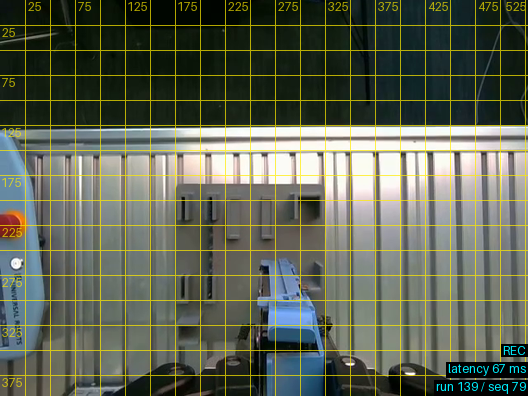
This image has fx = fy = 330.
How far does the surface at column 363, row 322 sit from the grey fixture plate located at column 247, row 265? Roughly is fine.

18 centimetres

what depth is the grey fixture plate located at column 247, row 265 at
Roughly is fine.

45 centimetres

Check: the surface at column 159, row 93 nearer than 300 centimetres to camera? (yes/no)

yes

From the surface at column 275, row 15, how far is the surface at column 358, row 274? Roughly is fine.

118 centimetres

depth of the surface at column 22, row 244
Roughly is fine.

41 centimetres

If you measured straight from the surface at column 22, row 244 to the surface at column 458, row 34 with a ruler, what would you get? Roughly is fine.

160 centimetres

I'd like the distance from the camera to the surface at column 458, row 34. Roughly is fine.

131 centimetres

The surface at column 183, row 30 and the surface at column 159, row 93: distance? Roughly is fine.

27 centimetres

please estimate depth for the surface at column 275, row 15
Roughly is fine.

128 centimetres

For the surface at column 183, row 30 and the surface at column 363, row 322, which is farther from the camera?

the surface at column 183, row 30

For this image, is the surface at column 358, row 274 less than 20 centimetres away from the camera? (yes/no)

no

